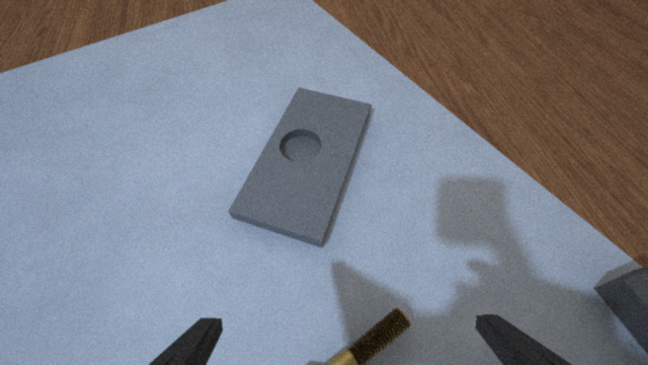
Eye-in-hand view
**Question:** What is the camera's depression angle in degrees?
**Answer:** About 58°.

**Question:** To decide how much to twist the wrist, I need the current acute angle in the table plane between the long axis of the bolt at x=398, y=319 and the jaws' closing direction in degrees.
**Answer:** About 34°.

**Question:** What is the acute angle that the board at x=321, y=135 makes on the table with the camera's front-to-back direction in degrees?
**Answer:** About 19°.

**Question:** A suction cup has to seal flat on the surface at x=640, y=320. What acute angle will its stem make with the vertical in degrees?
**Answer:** About 90°.

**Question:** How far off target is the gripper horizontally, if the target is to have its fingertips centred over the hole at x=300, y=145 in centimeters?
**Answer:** About 13.0 centimeters.

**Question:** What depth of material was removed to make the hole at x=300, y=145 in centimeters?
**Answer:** About 0.8 centimeters.

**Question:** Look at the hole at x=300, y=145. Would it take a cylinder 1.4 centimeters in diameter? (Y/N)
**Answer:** Y.

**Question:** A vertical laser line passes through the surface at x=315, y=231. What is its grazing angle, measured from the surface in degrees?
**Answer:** About 90°.

